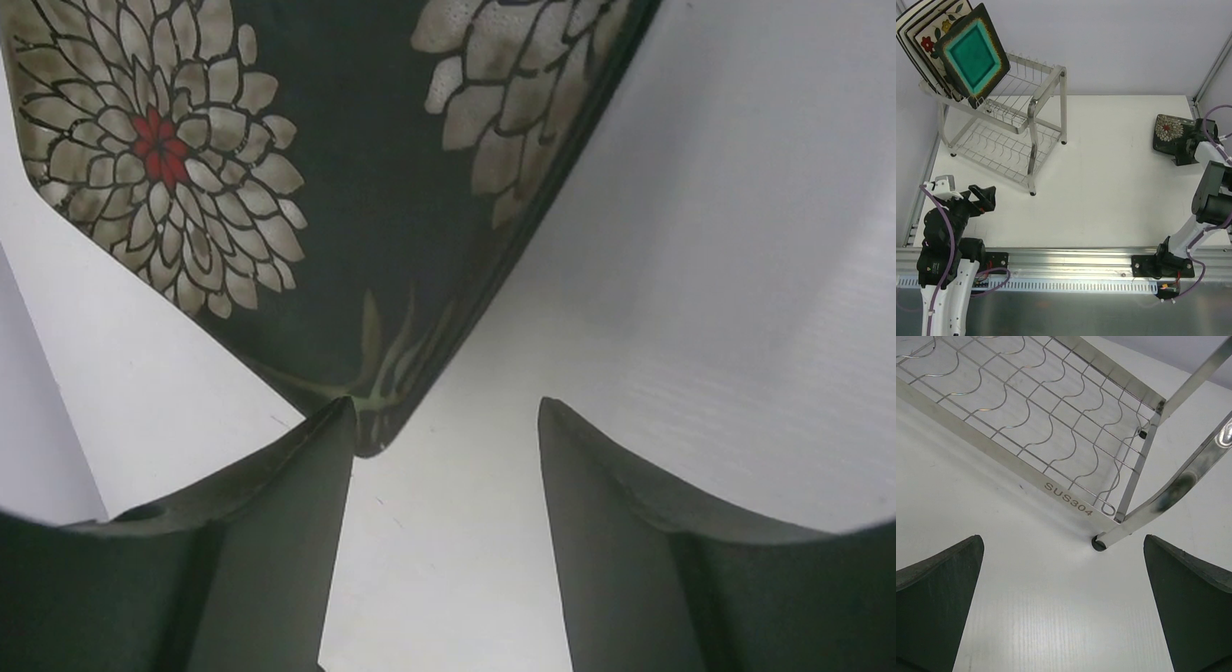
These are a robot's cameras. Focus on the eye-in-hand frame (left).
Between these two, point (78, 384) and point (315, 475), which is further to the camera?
point (78, 384)

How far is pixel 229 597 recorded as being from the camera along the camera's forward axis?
0.218 feet

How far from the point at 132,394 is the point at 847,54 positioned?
1.385 ft

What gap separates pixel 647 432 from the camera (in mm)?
184

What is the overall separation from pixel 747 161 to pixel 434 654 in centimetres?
32.8

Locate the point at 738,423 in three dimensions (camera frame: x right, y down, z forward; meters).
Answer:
(0.086, 0.026, 0.166)

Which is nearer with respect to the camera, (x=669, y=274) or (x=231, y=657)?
(x=231, y=657)

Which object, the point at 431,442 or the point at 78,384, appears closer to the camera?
the point at 431,442

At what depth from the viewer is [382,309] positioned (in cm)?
18.6

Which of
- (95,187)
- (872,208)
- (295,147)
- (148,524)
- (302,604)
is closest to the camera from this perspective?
(148,524)

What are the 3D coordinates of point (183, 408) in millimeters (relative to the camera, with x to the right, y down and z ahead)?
(-168, 46, 357)

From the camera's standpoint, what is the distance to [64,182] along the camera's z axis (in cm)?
23.6

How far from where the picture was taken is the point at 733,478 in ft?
0.576

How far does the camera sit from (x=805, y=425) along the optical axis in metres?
0.156

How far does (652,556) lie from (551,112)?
0.318 ft

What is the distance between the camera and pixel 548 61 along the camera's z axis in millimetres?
124

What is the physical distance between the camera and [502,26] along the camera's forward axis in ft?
0.424

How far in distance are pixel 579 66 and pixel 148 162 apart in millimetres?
173

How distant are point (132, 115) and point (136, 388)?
23.0 cm

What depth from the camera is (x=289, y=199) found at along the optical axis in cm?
19.0

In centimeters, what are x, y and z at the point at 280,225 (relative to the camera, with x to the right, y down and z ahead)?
(-5.9, -3.9, 19.8)

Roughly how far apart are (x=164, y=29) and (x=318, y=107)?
6.3 cm

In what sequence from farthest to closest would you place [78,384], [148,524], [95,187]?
[78,384] → [95,187] → [148,524]
